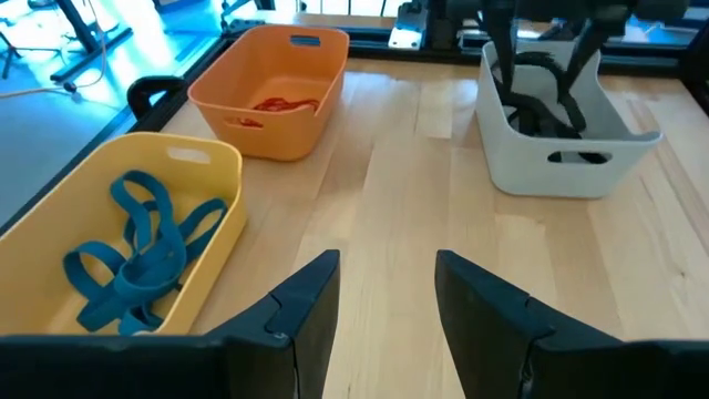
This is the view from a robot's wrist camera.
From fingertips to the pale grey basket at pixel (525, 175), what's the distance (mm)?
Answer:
298 mm
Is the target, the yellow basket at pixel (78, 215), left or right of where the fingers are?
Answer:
Left
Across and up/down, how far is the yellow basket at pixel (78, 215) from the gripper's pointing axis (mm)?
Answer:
Left 257 mm and down 62 mm
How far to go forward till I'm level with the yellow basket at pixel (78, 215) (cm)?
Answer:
19.3 cm
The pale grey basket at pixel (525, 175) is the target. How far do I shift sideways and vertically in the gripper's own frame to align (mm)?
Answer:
Right 157 mm and down 41 mm
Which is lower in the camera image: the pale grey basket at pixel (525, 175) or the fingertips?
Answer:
The fingertips
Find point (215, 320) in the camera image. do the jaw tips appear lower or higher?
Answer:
Higher
